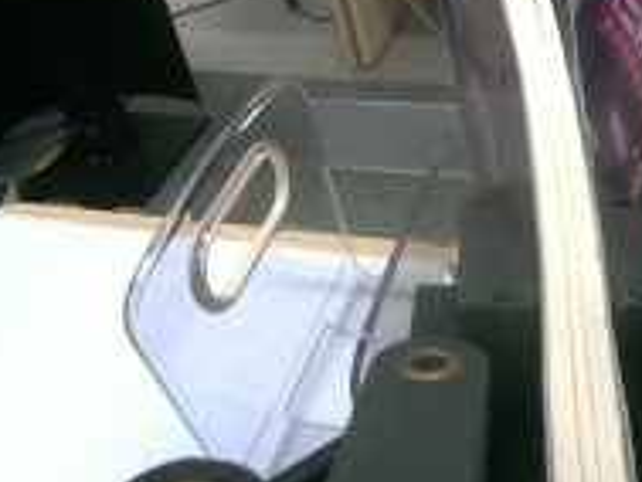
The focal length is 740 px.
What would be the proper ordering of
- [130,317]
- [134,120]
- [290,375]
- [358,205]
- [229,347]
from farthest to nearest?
[134,120] → [358,205] → [290,375] → [229,347] → [130,317]

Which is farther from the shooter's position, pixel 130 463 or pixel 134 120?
pixel 134 120

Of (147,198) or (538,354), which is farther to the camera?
(147,198)

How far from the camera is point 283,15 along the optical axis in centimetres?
207.1

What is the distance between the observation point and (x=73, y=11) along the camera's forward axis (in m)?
1.489

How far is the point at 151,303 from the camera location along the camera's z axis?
0.270 m

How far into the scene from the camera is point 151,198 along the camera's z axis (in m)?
1.574

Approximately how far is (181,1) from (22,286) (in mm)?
1899

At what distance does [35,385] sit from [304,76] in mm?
1475

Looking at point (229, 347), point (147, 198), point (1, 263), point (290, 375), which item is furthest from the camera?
point (147, 198)

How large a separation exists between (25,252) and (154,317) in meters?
0.283

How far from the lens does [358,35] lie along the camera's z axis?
1.756 metres

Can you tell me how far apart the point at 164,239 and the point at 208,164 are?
1.42 inches

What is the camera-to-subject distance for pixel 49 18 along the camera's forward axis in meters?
1.483

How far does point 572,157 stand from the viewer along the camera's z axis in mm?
84

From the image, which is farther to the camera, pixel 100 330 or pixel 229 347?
pixel 100 330

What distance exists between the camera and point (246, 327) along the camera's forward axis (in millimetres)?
329

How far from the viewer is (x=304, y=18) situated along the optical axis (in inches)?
80.29

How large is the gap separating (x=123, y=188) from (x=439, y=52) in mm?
783

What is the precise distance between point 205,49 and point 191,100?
47.1 cm

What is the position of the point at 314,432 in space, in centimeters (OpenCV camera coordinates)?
(-0.1, 9.2, 36.9)

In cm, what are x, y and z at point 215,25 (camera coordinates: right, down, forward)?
(-28.0, -59.7, 210.6)

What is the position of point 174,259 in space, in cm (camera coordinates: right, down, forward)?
(-5.0, 0.6, 27.9)
